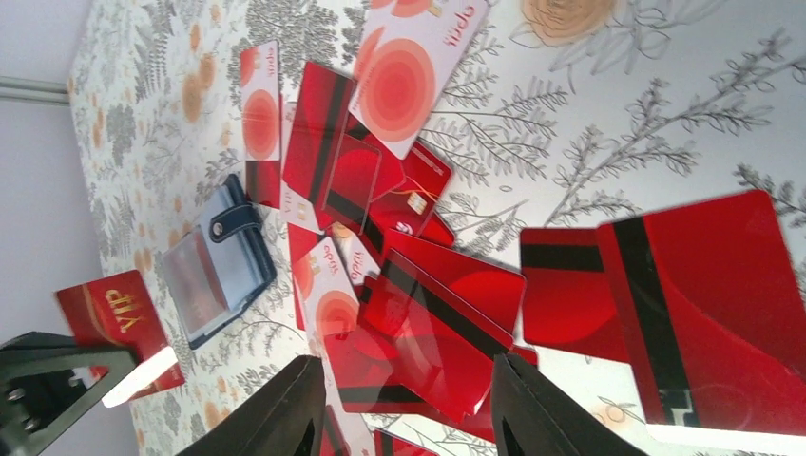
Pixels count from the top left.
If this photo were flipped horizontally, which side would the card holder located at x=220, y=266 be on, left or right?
right
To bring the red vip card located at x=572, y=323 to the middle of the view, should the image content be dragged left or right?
left
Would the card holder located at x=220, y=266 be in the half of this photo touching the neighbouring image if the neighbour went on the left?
yes
